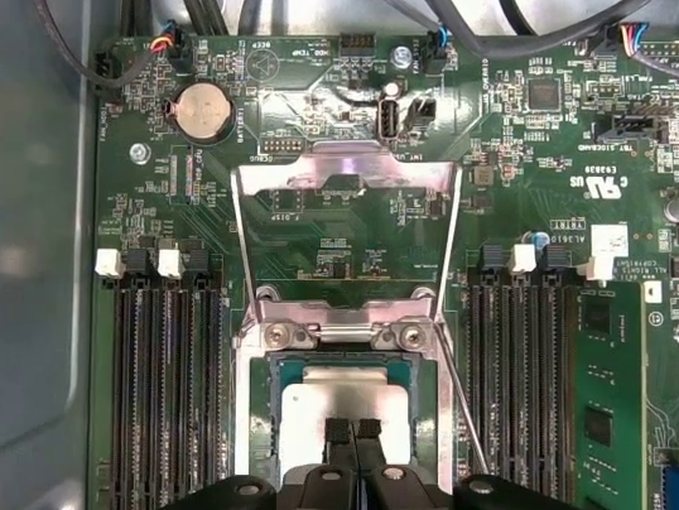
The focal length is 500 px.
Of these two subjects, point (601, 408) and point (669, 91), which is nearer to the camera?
point (601, 408)

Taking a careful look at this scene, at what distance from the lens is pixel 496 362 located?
0.175m

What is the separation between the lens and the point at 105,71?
0.563 feet

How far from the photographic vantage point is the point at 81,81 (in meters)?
0.170

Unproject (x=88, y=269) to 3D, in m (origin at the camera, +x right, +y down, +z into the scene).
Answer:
(-0.089, 0.005, 0.174)

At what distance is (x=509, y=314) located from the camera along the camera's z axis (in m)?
0.175

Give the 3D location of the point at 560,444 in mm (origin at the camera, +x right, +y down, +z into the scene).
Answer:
(76, 65, 174)

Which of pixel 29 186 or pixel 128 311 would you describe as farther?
pixel 128 311

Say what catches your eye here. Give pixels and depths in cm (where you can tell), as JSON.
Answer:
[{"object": "cpu cover", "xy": [346, 172], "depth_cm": 17.2}, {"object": "thin wire locking lever", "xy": [462, 397]}]

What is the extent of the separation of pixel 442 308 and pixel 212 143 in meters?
0.100

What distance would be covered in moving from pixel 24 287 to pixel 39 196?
0.028 metres

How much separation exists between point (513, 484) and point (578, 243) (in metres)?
0.100

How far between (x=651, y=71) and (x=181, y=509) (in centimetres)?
20.5

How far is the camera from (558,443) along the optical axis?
0.174 meters

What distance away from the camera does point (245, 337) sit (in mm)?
173

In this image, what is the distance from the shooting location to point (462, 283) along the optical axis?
6.99 inches

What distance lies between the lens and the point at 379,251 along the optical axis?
17.8 centimetres
